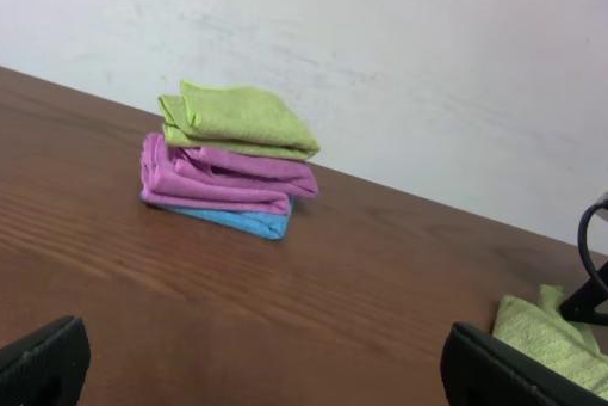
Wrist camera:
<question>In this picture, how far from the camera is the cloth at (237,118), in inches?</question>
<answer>15.3 in</answer>
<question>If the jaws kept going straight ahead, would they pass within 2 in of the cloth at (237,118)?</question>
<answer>yes</answer>
